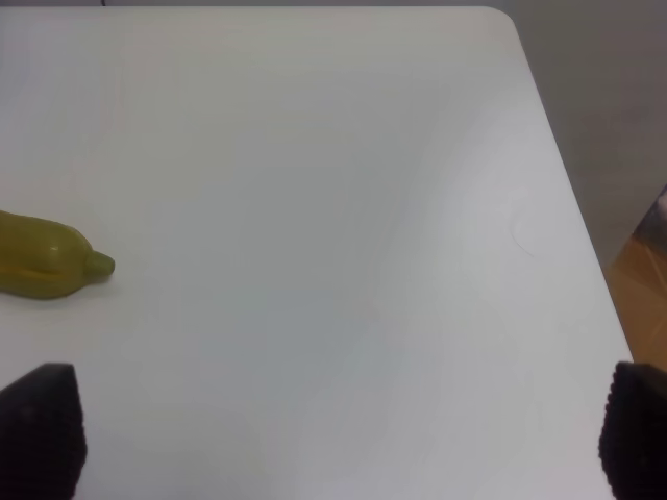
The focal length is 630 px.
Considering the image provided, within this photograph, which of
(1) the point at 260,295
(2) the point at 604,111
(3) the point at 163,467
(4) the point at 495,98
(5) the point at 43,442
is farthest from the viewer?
(2) the point at 604,111

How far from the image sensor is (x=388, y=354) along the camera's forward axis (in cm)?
42.1

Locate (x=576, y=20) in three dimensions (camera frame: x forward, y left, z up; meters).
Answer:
(0.721, -0.271, 0.259)

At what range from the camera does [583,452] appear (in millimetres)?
381

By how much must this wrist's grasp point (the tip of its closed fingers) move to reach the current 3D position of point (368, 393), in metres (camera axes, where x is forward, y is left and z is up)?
(0.283, -0.018, -0.060)

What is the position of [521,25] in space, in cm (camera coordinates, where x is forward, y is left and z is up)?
(73.0, -21.2, 25.7)

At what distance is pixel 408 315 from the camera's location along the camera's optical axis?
1.443 feet

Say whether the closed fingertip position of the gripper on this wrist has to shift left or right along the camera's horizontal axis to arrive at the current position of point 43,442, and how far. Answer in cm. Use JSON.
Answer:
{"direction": "left", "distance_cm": 4.9}

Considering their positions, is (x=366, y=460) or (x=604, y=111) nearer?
(x=366, y=460)

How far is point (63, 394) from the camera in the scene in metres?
0.110

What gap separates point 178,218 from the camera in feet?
1.624

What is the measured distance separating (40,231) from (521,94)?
0.424m

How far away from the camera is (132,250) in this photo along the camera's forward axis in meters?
0.475

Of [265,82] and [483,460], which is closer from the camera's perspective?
[483,460]

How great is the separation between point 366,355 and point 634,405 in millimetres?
312

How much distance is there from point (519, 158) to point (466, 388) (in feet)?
0.730

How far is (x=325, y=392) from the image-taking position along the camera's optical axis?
403 millimetres

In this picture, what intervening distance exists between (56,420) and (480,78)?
0.564m

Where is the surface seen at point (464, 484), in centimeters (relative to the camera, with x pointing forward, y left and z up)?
(36.8, -7.4, -13.5)

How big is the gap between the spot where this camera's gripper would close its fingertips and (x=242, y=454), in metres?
0.279

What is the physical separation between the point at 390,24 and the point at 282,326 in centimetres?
37.8

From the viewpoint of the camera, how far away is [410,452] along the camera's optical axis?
0.380 metres

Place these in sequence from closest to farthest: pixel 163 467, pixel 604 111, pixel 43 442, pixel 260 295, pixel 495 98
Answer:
pixel 43 442 → pixel 163 467 → pixel 260 295 → pixel 495 98 → pixel 604 111

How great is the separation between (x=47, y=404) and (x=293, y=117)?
0.489 meters

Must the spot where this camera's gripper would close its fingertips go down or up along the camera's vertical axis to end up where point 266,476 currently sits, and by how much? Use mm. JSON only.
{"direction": "down", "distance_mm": 101}

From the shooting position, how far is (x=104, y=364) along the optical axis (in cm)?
41.5

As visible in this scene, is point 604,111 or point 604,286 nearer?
point 604,286
